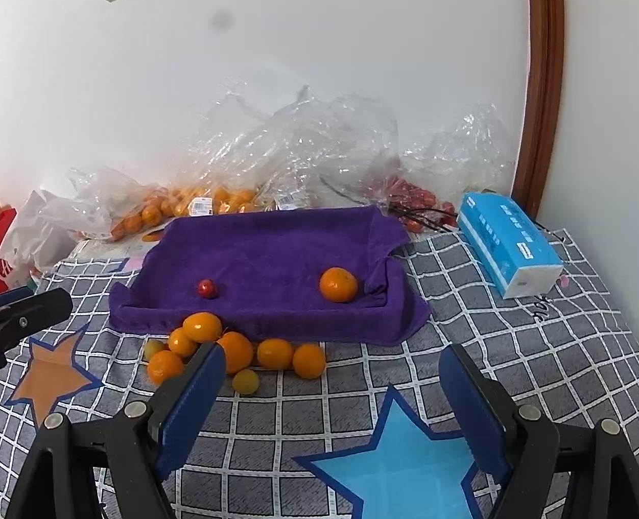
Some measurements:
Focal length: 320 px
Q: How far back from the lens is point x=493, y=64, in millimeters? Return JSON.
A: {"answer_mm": 446}
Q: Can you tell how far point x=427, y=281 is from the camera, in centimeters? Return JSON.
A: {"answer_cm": 38.0}
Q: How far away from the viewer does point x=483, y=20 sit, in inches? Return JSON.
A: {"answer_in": 15.5}
